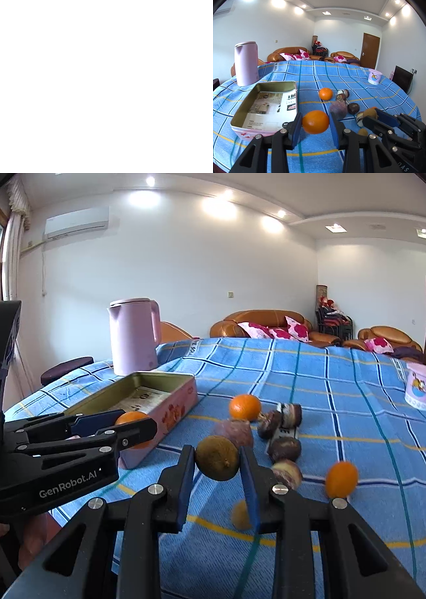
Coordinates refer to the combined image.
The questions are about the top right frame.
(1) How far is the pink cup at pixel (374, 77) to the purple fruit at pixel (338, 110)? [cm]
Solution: 43.3 cm
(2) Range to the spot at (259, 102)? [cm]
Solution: 22.6 cm
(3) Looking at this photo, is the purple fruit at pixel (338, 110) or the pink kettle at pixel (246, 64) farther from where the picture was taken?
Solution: the pink kettle
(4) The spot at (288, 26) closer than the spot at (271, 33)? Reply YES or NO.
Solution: NO
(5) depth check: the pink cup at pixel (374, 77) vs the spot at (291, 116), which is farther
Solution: the pink cup at pixel (374, 77)
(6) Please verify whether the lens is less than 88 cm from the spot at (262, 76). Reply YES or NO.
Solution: YES
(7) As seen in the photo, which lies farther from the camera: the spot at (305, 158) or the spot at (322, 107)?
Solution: the spot at (322, 107)
